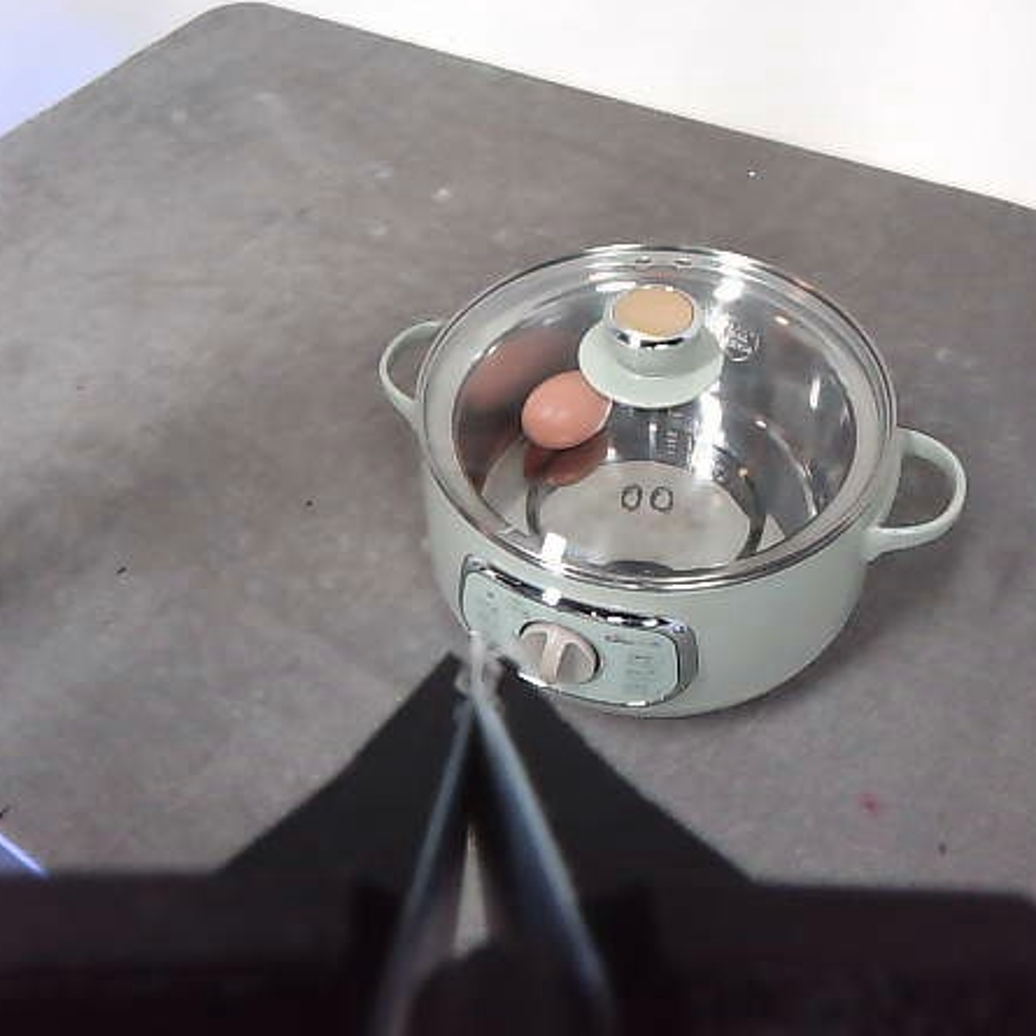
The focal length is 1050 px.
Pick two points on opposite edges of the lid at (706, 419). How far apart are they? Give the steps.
Actual size ≈ 23.3 cm
Edge pixels: (421, 406), (891, 429)
Size in the image = sqrt((891 - 421)^2 + (429 - 406)^2) = 471 px
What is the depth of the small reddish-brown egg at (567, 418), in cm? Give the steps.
Actual size ≈ 4.2 cm
Edge pixels: (536, 387), (587, 438)
Size in the image = sqrt((587 - 536)^2 + (438 - 387)^2) = 72 px
Depth = focal length * actual size / size in the image = 1050 * 4.2 / 72 = 61.2 cm
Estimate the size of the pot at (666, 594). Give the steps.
Actual size ≈ 25.3 cm
Edge pixels: (454, 609), (847, 318)
Size in the image = sqrt((847 - 454)^2 + (609 - 318)^2) = 489 px
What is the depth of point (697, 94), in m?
0.92
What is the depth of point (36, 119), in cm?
101.0
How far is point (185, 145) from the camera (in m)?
0.96
